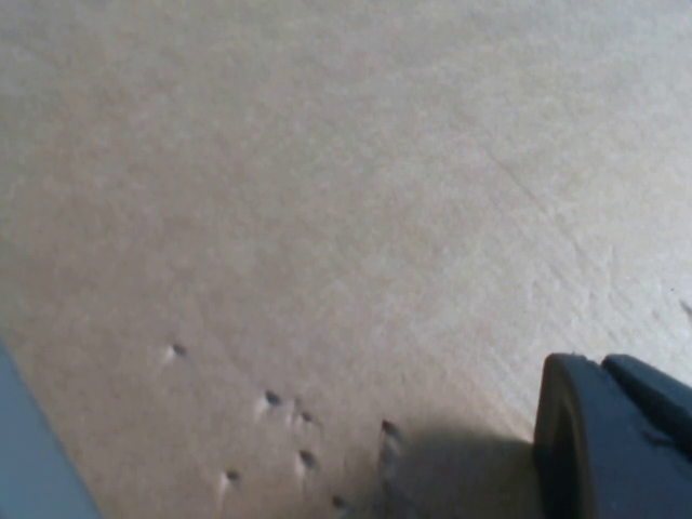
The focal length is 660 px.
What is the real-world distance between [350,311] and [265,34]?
7.9 cm

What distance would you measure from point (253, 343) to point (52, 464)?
0.037 meters

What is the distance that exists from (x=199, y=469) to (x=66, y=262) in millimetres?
43

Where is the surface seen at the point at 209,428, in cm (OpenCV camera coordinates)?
(-2.3, 2.7, 10.8)

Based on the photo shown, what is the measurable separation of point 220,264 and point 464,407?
54mm

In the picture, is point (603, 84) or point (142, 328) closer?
point (142, 328)

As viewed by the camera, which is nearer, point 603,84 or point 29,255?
point 29,255

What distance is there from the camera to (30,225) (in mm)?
117

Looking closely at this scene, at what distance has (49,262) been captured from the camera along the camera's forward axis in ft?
0.376

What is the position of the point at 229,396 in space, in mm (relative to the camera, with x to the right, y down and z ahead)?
(-20, 22, 112)

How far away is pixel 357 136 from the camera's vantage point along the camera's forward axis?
0.156m

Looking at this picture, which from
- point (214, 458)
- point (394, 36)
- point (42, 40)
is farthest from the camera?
point (394, 36)

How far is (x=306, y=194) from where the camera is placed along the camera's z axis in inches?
5.58

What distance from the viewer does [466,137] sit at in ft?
0.556

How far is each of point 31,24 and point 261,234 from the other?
0.225 feet

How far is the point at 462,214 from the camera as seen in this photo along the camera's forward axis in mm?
154

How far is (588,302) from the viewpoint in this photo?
5.98 inches

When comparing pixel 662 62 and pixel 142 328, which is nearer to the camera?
pixel 142 328

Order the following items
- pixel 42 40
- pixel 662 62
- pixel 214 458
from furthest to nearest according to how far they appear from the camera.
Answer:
pixel 662 62 → pixel 42 40 → pixel 214 458

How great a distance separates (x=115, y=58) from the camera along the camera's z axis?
0.145m

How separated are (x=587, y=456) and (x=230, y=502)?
5.4cm

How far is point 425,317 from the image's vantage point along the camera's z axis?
0.134m

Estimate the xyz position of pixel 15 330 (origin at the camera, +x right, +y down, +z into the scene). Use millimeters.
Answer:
(-53, 10, 107)
